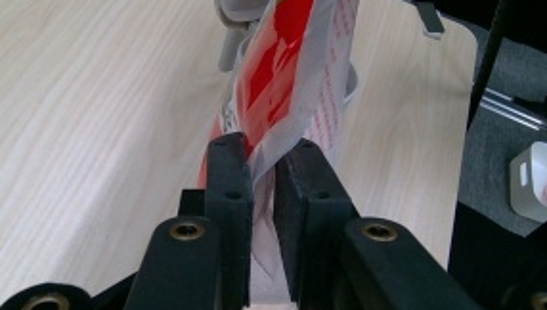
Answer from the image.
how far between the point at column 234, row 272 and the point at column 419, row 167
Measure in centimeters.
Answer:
33.8
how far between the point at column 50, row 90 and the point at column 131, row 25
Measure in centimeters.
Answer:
10.3
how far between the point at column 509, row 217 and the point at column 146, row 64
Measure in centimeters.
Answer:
110.4
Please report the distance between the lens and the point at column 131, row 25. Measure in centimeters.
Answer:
39.4
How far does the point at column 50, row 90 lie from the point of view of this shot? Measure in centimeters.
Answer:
34.0
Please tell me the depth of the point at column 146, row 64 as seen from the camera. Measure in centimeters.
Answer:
37.7
